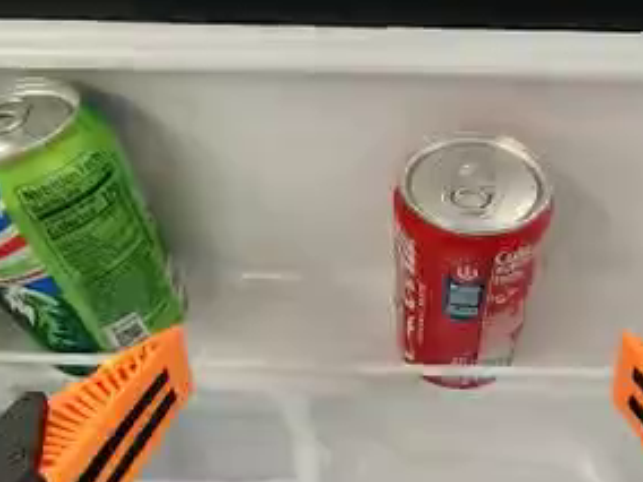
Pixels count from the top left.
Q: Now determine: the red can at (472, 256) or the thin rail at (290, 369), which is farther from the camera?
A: the thin rail
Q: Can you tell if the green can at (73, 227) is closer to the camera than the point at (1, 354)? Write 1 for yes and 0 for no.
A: 1
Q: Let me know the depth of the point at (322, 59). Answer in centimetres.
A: about 18.8 centimetres
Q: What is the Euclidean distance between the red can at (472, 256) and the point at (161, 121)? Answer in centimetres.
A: about 13.8 centimetres
